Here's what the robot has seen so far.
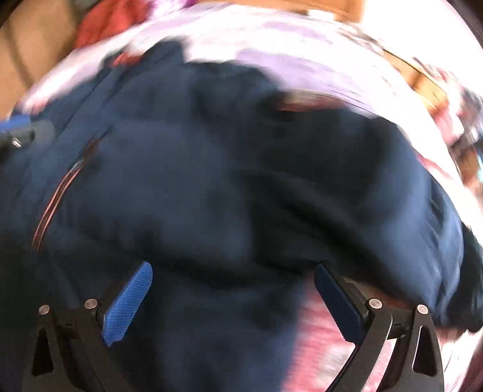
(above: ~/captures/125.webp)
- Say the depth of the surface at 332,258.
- 114 mm from the camera.
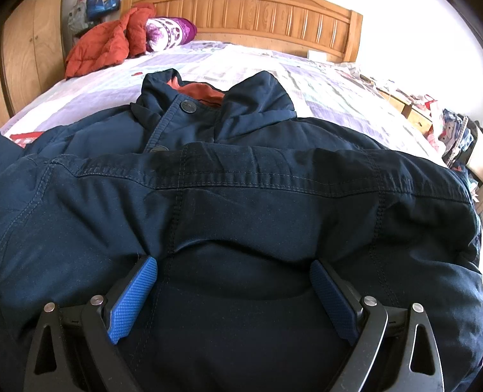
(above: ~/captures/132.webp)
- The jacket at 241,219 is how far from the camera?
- Around 101 mm.
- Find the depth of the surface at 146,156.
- 113 mm from the camera.
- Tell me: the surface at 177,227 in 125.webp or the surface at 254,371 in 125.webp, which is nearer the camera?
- The surface at 254,371 in 125.webp.
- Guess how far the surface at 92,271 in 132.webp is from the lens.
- About 82 mm.
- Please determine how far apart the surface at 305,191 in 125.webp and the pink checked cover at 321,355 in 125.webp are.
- Around 120 mm, point to point.
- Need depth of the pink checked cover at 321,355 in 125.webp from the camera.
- 94 mm from the camera.
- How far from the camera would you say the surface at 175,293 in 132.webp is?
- It's roughly 93 mm from the lens.
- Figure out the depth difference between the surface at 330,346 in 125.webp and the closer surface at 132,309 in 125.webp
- 23 mm behind.
